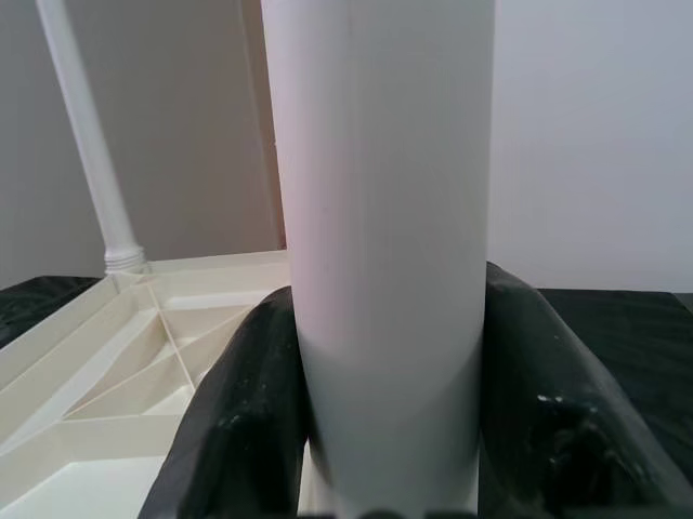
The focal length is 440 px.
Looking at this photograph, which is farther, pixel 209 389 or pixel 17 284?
pixel 17 284

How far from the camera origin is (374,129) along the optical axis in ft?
0.188

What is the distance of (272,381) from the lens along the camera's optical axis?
6.1 centimetres

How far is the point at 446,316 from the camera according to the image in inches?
2.48

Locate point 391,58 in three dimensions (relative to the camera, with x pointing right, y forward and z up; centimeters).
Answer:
(0.6, 5.5, 2.5)

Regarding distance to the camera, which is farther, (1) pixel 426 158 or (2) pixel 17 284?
(2) pixel 17 284

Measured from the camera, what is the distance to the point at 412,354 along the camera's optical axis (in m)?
0.063

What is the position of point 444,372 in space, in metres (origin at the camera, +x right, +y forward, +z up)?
(0.015, 0.066, -0.018)

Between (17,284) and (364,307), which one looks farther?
(17,284)

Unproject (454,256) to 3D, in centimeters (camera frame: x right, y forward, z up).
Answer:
(1.5, 6.1, 0.0)

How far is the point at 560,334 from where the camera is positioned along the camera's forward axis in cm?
6.2

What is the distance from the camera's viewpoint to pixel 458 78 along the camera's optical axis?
58 mm

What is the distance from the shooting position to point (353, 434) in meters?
0.069

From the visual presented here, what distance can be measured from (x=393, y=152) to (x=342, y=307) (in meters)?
0.023

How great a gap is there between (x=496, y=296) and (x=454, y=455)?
0.027 m

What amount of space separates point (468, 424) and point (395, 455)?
0.53 inches

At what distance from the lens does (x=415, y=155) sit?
5.8cm

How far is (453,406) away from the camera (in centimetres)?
6.8

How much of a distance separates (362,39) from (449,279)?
3.4 centimetres

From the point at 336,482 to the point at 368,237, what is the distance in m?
0.045

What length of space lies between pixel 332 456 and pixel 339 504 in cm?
1.0
